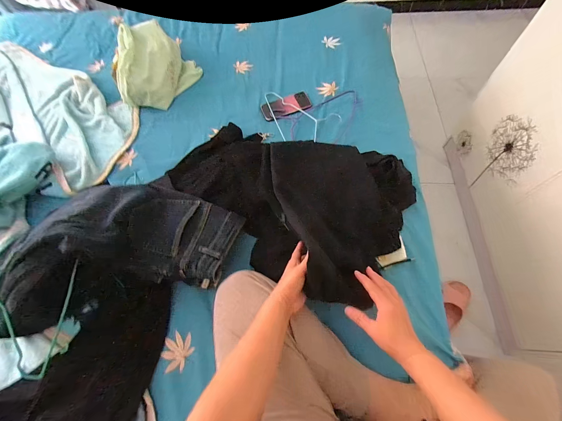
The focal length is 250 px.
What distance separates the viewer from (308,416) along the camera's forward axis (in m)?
0.402

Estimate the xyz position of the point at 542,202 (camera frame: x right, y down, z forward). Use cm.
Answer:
(77.9, -2.5, 74.0)

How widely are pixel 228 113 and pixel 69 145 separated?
51.1cm

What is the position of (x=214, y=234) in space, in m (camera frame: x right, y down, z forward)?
(-0.155, 0.055, 0.576)

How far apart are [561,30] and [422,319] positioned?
919 mm

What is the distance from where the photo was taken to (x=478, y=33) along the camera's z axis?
60.79 inches

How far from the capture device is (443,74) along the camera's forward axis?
1.528 meters

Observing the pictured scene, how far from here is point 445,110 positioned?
4.470 feet

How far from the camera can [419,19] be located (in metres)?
1.782

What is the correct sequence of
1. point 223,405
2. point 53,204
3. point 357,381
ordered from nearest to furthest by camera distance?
point 223,405, point 357,381, point 53,204

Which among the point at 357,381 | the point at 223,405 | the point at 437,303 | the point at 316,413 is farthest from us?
the point at 437,303

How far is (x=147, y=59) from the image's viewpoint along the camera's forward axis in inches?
31.90

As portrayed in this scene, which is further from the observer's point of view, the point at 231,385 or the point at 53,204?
the point at 53,204

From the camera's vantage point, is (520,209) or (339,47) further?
(339,47)

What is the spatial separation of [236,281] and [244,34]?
40.04 inches

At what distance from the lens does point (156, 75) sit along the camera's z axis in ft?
2.676

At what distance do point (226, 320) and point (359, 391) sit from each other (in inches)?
10.75

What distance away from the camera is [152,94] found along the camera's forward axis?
2.657 feet

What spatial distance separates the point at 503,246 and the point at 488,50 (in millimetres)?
1290

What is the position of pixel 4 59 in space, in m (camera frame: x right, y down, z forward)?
(-1.088, -0.594, 0.978)

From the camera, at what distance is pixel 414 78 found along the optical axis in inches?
54.38

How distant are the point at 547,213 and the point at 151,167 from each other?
46.85 inches

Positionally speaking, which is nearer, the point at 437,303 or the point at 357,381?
the point at 357,381
